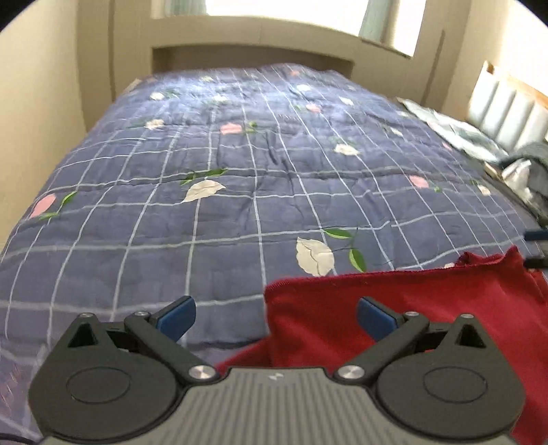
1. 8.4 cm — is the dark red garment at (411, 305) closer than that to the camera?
no
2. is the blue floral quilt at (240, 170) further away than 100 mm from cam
yes
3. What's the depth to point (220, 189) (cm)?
30.2 cm
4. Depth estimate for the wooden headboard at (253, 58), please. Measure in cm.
140.4 cm
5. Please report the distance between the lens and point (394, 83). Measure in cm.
154.3 cm
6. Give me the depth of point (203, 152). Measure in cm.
36.4 cm
